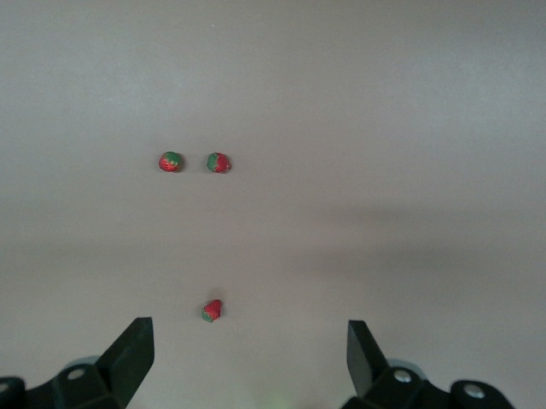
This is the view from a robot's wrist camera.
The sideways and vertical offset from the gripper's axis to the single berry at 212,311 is 9.5 centimetres to the left and 17.0 centimetres down.
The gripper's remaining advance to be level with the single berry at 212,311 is 39.1 centimetres.
